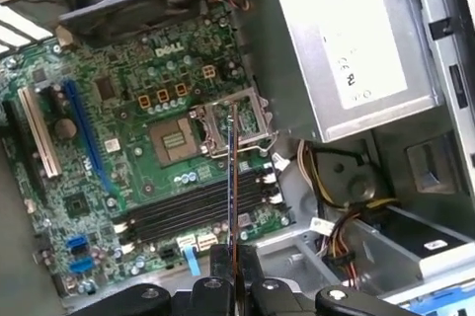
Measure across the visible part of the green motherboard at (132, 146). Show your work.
Physical size ≈ 24.7 cm
Opposite edges: (19, 182), (265, 105)
Size in the image = sqrt((265 - 19)^2 + (182 - 105)^2) = 258 px
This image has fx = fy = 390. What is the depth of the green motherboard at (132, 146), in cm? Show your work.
Depth = focal length * physical size / size in the image = 390 * 24.7 / 258 = 37.3 cm
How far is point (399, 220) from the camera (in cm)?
31.8
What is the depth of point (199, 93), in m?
0.375
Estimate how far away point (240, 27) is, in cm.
37.6
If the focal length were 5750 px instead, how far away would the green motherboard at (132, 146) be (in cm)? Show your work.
Depth = focal length * physical size / size in the image = 5750 * 24.7 / 258 = 550.5 cm
